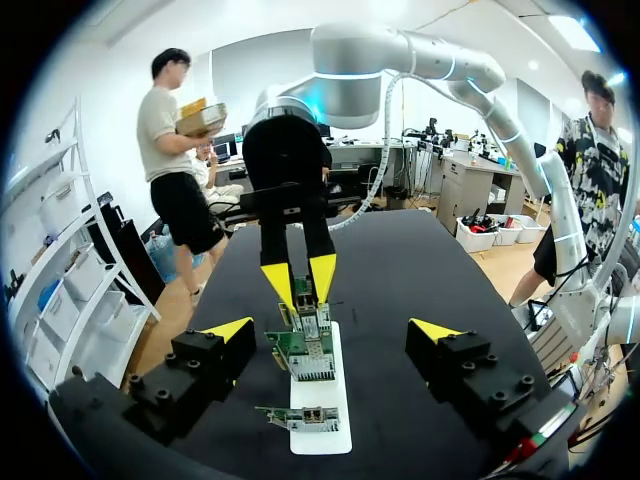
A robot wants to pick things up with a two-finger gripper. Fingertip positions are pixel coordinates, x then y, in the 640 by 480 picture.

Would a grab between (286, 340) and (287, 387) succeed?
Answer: No

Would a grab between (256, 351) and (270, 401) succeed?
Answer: No

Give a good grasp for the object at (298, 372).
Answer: [[271, 330], [355, 323]]

